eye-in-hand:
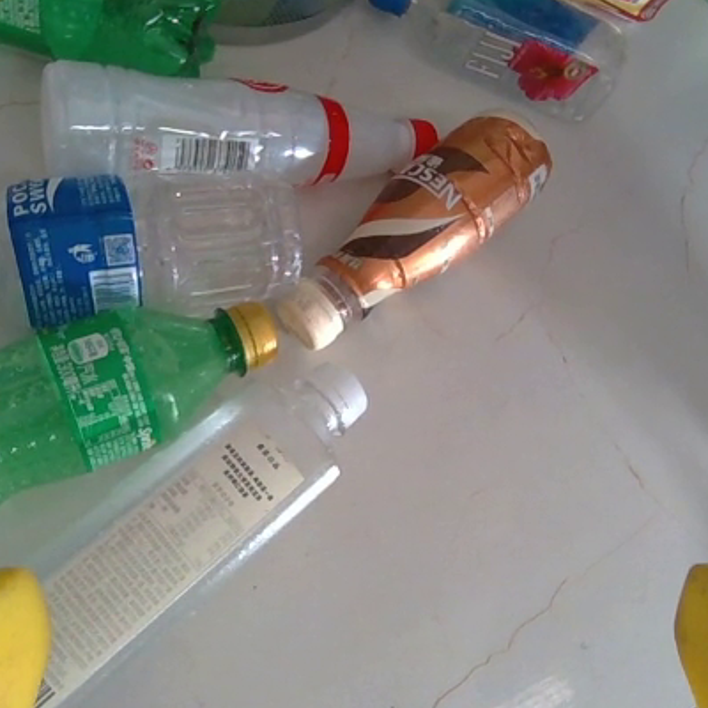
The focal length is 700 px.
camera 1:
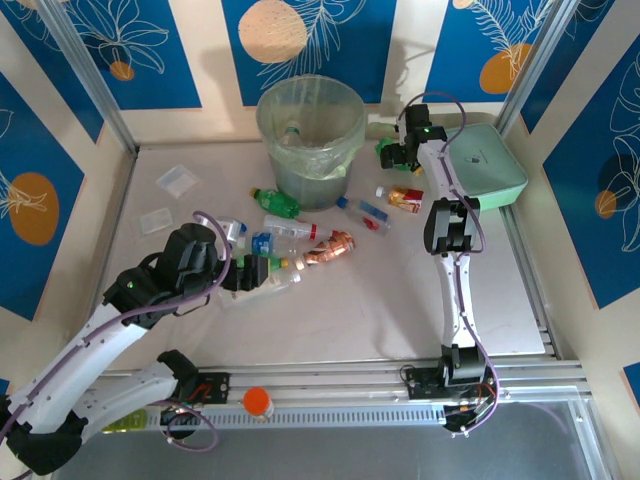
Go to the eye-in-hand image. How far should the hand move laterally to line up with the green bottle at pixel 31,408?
Left by 0.119 metres.
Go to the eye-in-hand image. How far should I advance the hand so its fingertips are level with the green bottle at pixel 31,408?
About 0.147 metres.
